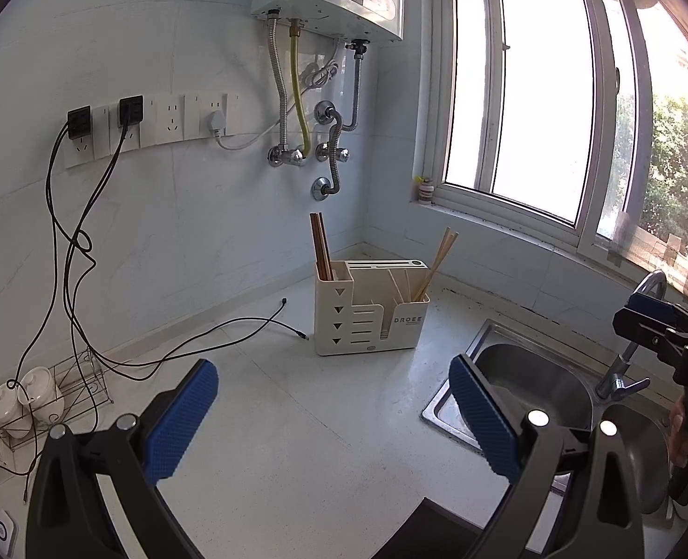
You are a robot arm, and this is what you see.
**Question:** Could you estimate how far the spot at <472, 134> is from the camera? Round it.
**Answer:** Roughly 28 in.

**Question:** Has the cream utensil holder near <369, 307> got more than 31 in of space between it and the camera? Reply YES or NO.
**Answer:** NO.

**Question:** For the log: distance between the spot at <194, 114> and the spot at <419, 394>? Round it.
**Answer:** 26 in or so.

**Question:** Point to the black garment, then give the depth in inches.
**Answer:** I can't find the black garment in this picture.

